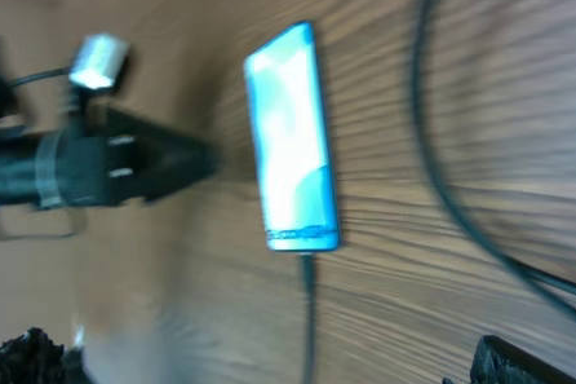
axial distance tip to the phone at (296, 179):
0.209m
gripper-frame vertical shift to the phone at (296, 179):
down: 0.038m
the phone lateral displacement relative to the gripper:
right: 0.017m
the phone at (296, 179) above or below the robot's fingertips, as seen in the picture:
above
